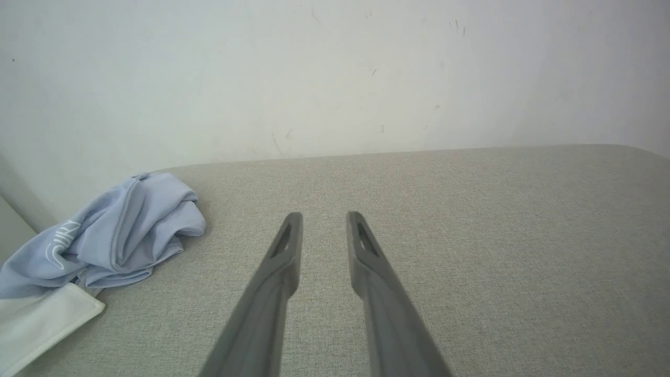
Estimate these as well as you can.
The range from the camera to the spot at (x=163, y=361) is 20.6cm.
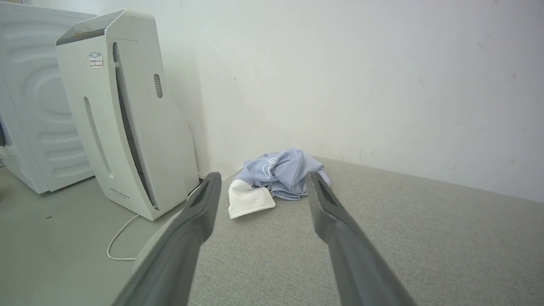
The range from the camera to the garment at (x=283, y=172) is 37.9cm.
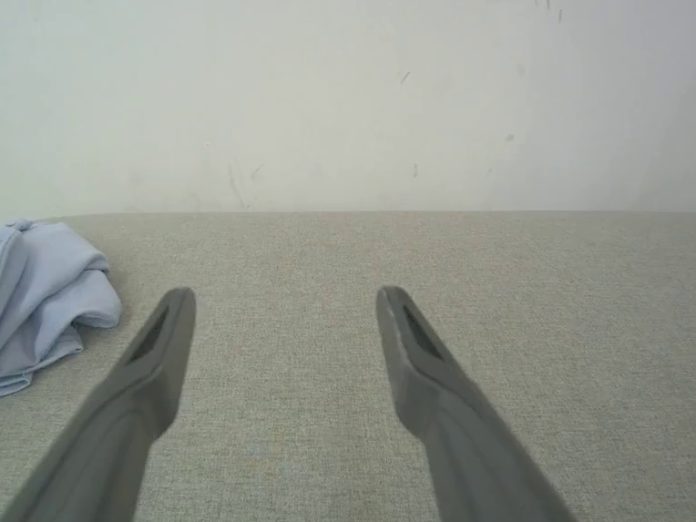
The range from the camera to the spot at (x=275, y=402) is 27.2cm.
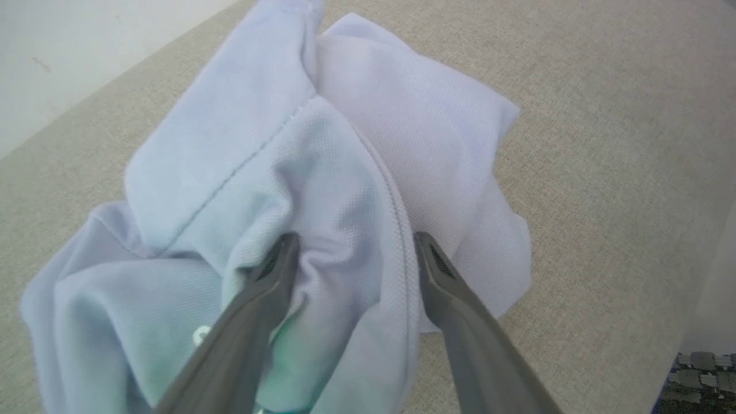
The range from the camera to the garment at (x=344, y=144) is 9.1cm.
